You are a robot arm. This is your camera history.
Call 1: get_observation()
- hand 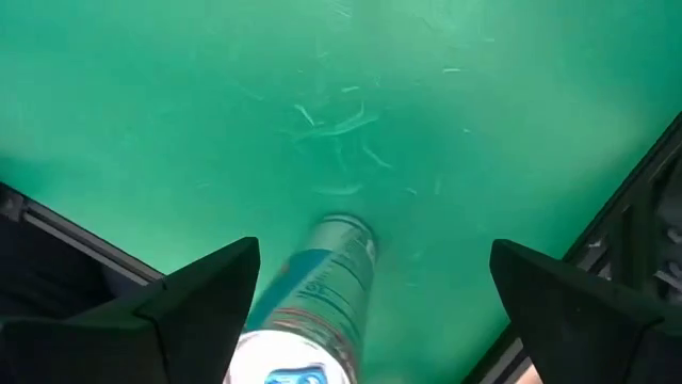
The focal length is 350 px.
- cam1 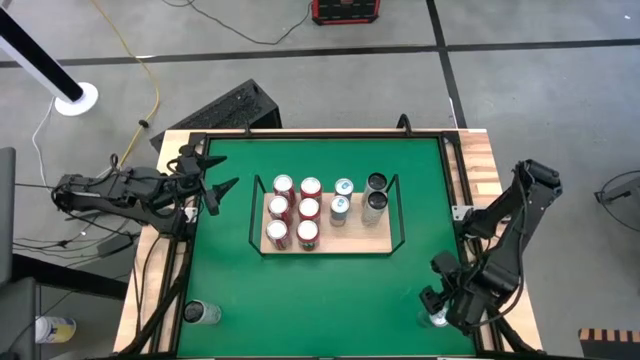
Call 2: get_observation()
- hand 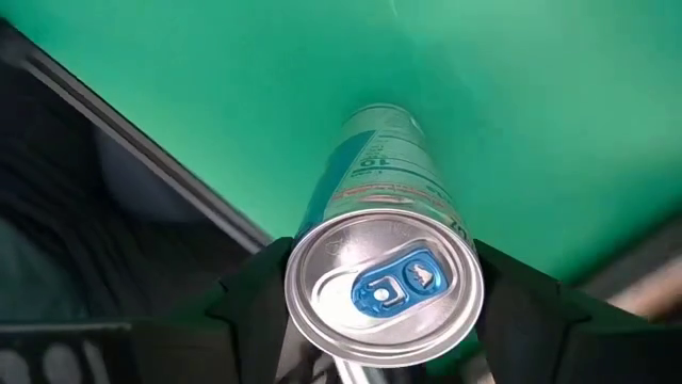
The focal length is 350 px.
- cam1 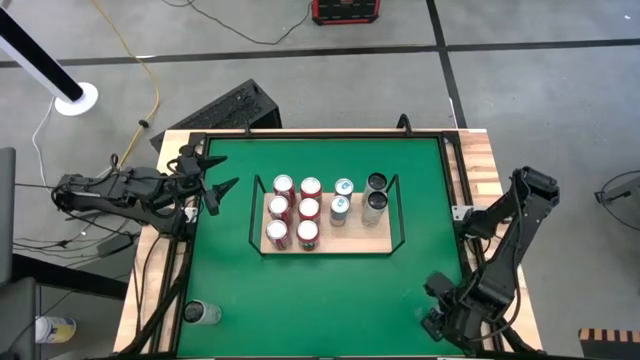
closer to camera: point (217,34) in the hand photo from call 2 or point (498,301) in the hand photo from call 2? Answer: Point (498,301) in the hand photo from call 2.
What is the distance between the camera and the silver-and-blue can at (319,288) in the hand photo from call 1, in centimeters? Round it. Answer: Around 16 cm.
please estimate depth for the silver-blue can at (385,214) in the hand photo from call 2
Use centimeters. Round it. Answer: I'd say 8 cm.
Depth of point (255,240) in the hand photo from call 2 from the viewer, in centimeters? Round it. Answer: Maybe 26 cm.
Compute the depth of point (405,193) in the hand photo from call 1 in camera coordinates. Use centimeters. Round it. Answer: Somewhere near 24 cm.
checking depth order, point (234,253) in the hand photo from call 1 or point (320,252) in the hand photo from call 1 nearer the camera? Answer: Point (234,253) in the hand photo from call 1, I think.
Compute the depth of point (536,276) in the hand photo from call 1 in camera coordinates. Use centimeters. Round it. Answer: Depth: 8 cm.
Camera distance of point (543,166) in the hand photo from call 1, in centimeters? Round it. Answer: It's 22 cm away.
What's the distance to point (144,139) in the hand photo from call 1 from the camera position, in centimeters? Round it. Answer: 26 cm or so.
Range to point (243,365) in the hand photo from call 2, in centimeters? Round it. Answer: I'd estimate 7 cm.
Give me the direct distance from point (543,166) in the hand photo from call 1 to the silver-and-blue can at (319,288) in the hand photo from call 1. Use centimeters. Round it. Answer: 16 cm
